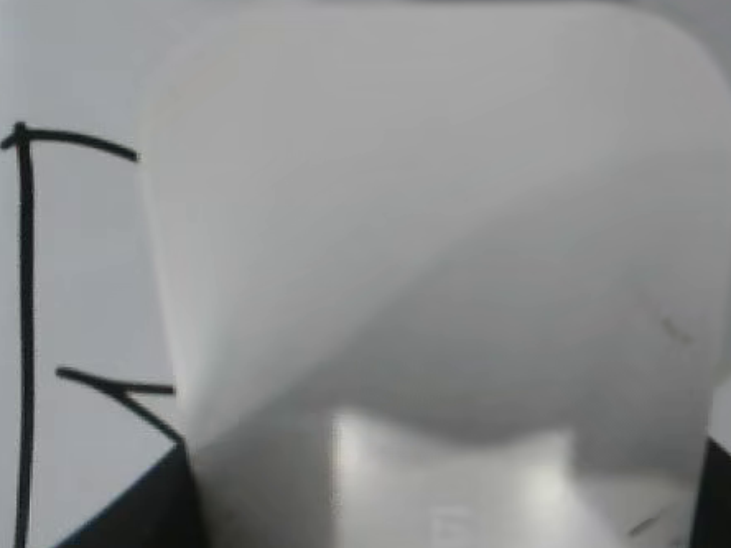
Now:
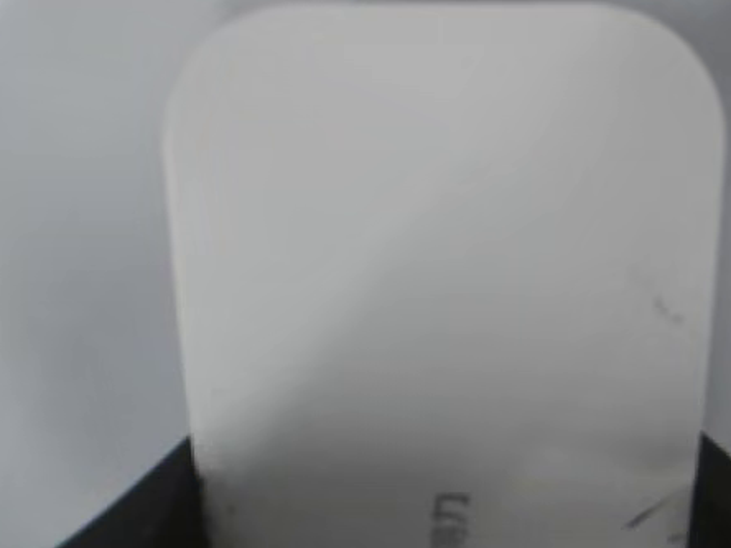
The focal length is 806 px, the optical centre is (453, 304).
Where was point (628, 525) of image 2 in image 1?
moved
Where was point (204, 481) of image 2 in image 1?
on the gripper
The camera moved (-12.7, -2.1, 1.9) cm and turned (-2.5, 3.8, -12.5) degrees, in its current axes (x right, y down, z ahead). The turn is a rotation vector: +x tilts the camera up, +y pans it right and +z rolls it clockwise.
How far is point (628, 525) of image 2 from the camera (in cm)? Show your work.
Same point in image 1: it moved, so can't triangulate
Depth by eye ~ 9.9 cm
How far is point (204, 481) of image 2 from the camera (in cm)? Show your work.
Same point in image 1: it moves with the camera, so can't triangulate
Depth by eye ~ 9.8 cm
